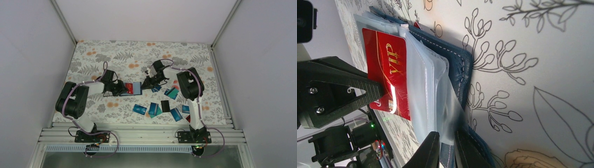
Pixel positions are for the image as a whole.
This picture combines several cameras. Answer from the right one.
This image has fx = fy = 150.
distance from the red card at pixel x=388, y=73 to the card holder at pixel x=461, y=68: 8.4 cm.
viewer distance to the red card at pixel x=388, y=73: 13.3 cm.
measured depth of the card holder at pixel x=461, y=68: 7.3 cm.
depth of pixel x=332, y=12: 47.4 cm.
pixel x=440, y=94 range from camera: 8.3 cm.
